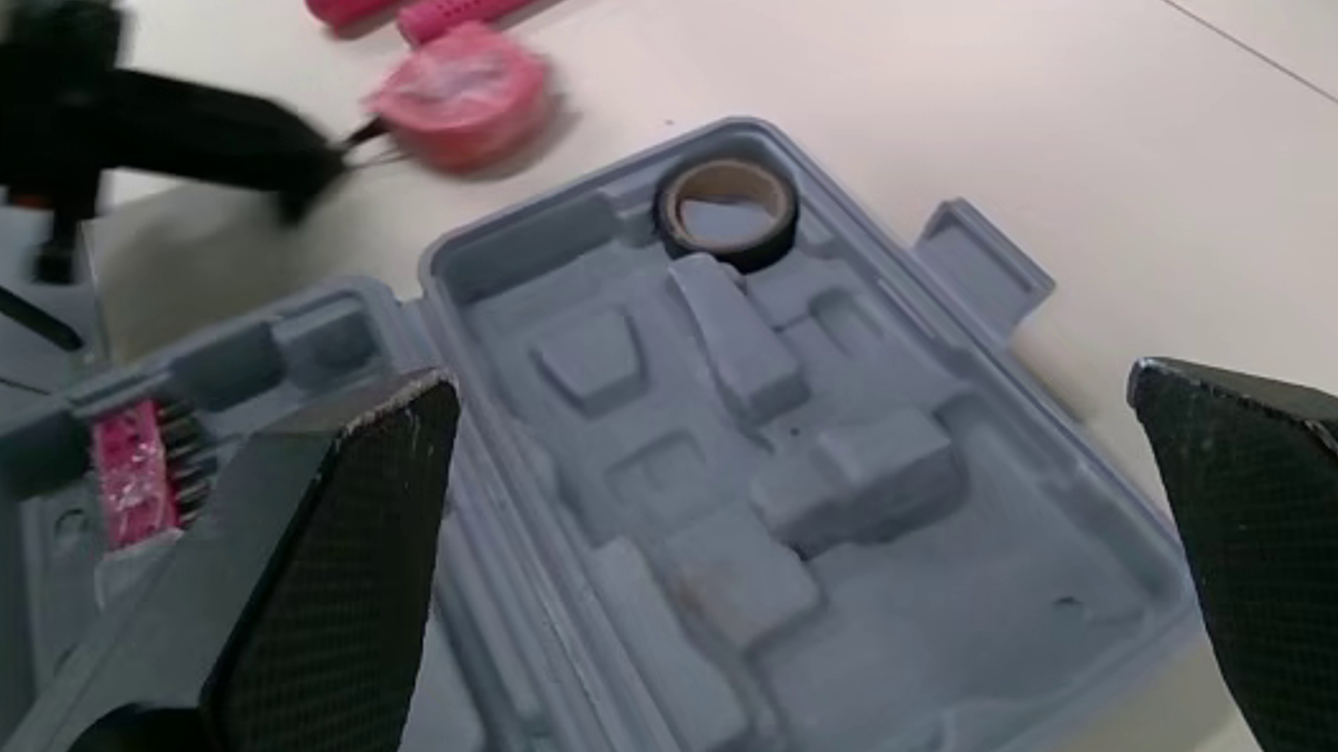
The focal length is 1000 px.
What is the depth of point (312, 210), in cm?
34.1
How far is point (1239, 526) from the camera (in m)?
0.08
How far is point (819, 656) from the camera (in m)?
0.21
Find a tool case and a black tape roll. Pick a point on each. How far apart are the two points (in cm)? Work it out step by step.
Tool case: pixel (793, 569), depth ≈ 22.5 cm
Black tape roll: pixel (725, 177), depth ≈ 31.1 cm
Difference in the image plane ≈ 10.1 cm
Depth difference = 31.1 - 22.5 = 8.6 cm
Distance = √(difference in the image plane² + depth difference²) = √(10.1² + 8.6²) = 13.3 cm
